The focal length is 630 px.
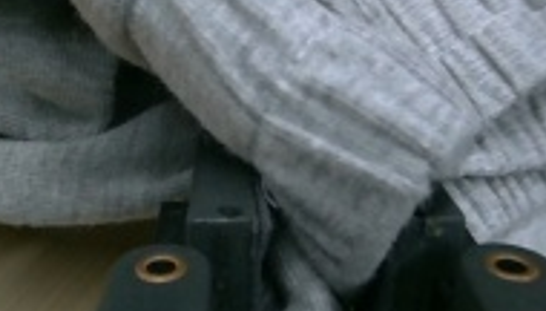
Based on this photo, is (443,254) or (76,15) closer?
(443,254)

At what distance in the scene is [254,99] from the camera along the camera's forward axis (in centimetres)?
8.5

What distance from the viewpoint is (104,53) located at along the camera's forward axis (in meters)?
0.099

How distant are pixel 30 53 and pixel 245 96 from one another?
0.037 m

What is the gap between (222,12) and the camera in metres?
0.088

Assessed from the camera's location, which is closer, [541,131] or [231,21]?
[231,21]

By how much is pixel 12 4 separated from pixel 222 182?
0.149 feet

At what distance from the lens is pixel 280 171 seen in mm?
87

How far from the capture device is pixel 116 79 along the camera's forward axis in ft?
0.335

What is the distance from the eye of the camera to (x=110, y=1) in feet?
0.289

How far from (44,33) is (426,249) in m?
0.067

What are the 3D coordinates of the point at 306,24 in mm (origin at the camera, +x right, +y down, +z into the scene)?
(5, -19, 88)

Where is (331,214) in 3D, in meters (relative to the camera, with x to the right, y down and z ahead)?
(0.008, 0.008, 0.086)

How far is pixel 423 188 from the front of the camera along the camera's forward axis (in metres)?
0.085

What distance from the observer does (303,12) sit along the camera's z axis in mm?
89

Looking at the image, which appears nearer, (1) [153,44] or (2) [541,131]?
(1) [153,44]

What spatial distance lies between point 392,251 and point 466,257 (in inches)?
0.49

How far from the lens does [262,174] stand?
88 mm

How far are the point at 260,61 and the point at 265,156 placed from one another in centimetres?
1.3

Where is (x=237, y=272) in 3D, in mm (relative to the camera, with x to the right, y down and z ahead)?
(-5, 15, 79)

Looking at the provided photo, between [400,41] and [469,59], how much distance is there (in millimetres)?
19
